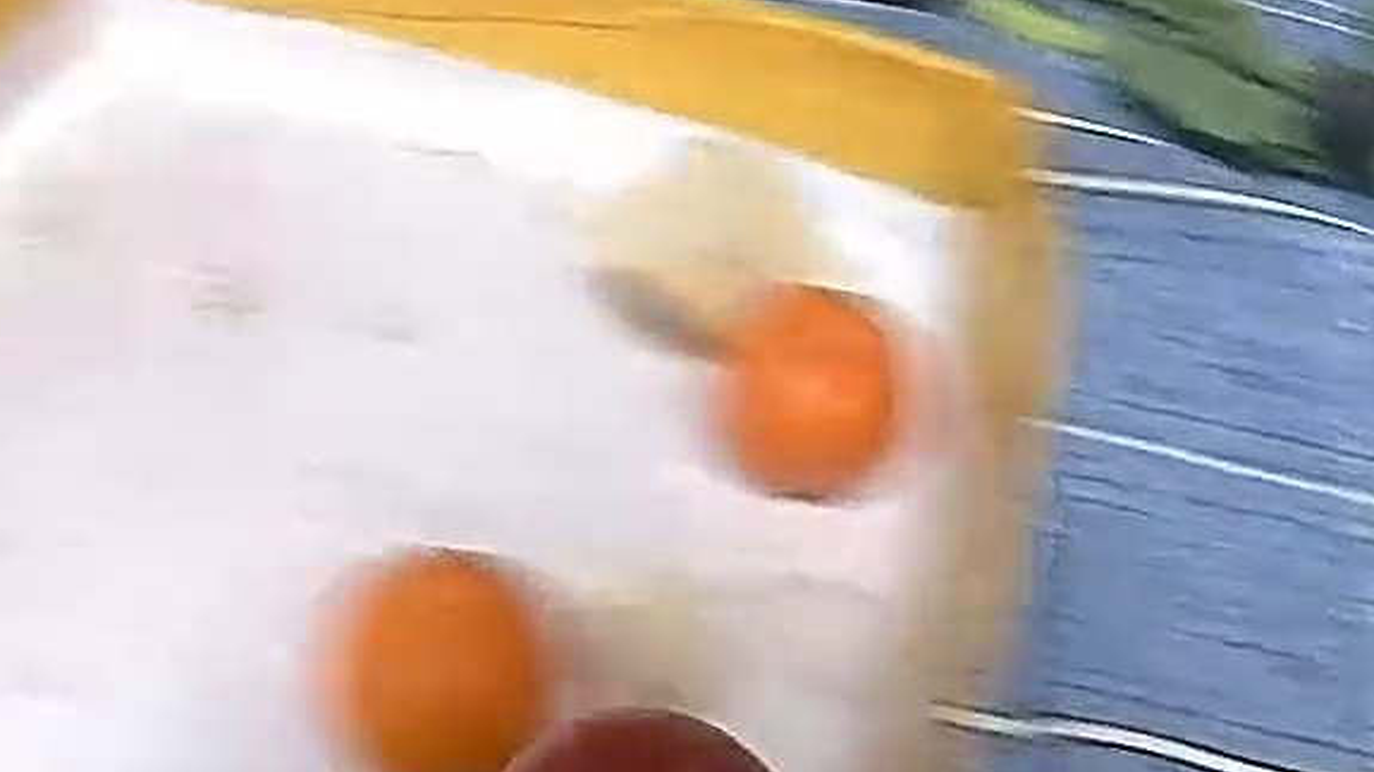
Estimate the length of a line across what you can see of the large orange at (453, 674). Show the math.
True span ≈ 3.1 cm
Endpoints: (321, 674), (550, 674)
Span in pixels = 550 - 321 = 229 px
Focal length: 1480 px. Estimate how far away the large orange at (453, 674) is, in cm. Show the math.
Depth = focal length · true span / span in pixels = 1480 · 3.1 / 229 = 20.0 cm
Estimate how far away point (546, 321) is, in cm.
27.8
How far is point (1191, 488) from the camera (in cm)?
25.9
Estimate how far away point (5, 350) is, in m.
0.262
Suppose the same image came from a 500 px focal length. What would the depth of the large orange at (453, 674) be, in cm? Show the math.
Depth = focal length · true span / span in pixels = 500 · 3.1 / 229 = 6.8 cm
